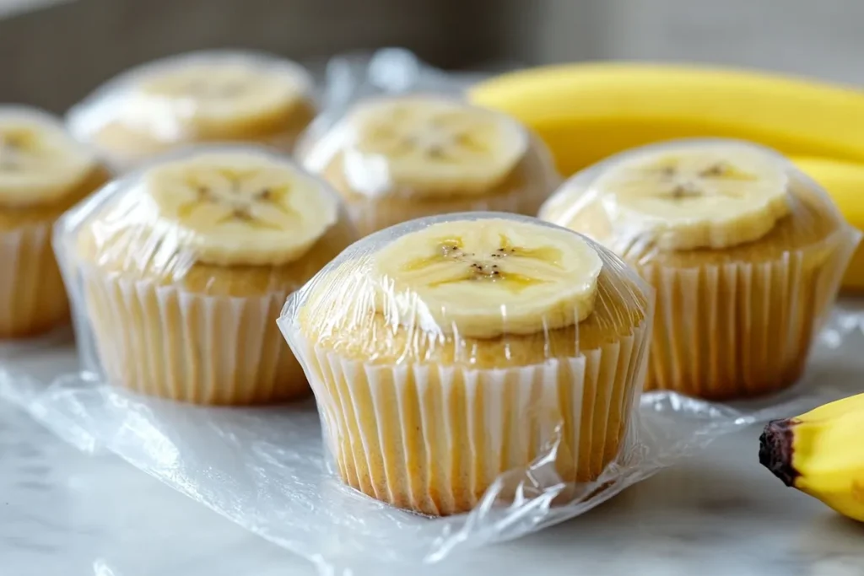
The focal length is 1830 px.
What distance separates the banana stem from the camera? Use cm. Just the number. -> 35.6
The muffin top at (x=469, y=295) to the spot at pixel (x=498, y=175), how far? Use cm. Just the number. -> 12.4
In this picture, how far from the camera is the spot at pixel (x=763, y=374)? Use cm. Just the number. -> 41.7
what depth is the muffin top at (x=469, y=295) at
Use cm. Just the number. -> 35.3
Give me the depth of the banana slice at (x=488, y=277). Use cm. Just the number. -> 35.9
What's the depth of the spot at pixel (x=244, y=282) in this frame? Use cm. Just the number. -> 41.2
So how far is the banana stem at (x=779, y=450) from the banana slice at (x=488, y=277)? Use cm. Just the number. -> 6.6
